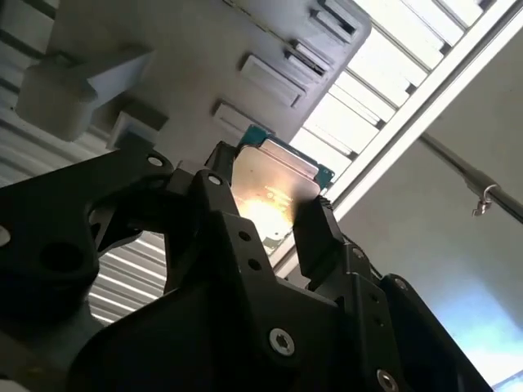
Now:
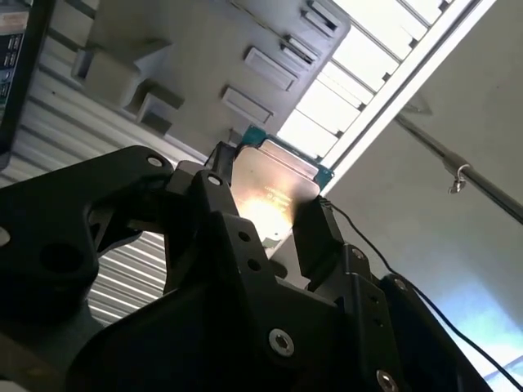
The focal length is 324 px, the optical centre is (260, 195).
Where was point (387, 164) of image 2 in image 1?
[393, 171]
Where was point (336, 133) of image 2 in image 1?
[349, 154]
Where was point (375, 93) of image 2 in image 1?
[397, 108]
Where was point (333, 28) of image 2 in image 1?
[351, 31]
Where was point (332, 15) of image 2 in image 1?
[350, 16]
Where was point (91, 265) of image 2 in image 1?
on the gripper
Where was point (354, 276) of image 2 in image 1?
on the gripper
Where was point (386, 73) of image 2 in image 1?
[411, 85]
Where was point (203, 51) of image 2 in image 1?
[190, 59]
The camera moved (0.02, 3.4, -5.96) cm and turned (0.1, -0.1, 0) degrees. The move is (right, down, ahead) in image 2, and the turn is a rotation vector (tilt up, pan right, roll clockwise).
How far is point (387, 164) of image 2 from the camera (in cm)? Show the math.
Match in image 1: (393, 171)
Lens distortion: small
Without the rotation = (393, 171) rotated by (-0.1, 0.1, 0) degrees = (394, 172)
Disparity in y = 172 − 164 = 8 px, too small to triangulate
Depth by eye ≈ 131.0 cm
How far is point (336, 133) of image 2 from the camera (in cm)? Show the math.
Match in image 1: (349, 154)
Lens distortion: small
Without the rotation = (349, 154) rotated by (-0.1, 0.1, 0) degrees = (350, 155)
Disparity in y = 155 − 133 = 22 px
Pixels from centre = 155 − 195 = -40 px
Depth = (focal length × move down − pixels from centre × move ahead) / disparity = (324 × 3.4 − (-40) × (-5.96)) / 22 = (1101.6 − 238.4) / 22 = 863.2 / 22 = 39.2 cm
